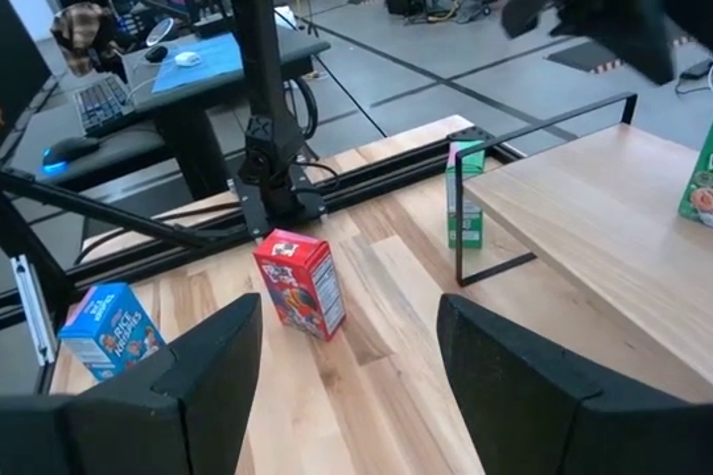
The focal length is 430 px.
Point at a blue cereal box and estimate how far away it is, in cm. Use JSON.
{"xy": [110, 334], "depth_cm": 44.0}
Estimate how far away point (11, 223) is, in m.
0.574
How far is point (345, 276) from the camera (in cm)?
58.4
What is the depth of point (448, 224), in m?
0.562
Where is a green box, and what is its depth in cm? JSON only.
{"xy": [705, 203], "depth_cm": 31.9}
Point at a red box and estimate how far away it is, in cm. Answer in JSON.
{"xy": [291, 255], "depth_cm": 44.4}
